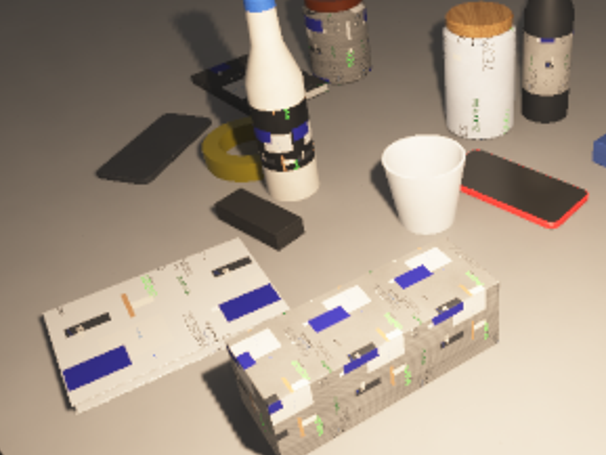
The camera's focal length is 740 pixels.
(1) Which sits closer to the camera, the jar located at (336, 32) or the bottle located at (277, 103), in this frame?
Solution: The bottle
(2) Tell me whether the phone located at (154, 149) is closer to the camera than point (252, 17).
Solution: No
(3) The phone located at (154, 149) from the bottle located at (277, 103), distance? Measure in m. Round it.
Solution: 0.25 m
(4) In this picture, how far from the camera is point (202, 374)? Measure in m. Round it.
Solution: 0.66 m
(5) the depth at point (485, 22)? Measure in m. Round it.
Solution: 0.80 m
